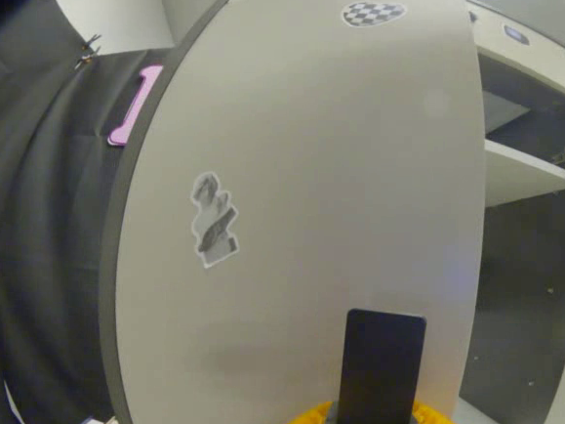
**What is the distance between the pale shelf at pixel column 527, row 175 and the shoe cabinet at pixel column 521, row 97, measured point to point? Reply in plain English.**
As the crow flies, the pale shelf at pixel column 527, row 175 to the shoe cabinet at pixel column 521, row 97 is 0.158 m.

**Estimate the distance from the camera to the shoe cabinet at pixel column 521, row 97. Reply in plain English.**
The shoe cabinet at pixel column 521, row 97 appears at a camera distance of 0.335 m.

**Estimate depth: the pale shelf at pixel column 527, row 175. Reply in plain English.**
The camera sees the pale shelf at pixel column 527, row 175 at a depth of 0.298 m.

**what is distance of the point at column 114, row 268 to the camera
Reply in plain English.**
The point at column 114, row 268 has a depth from the camera of 0.193 m.

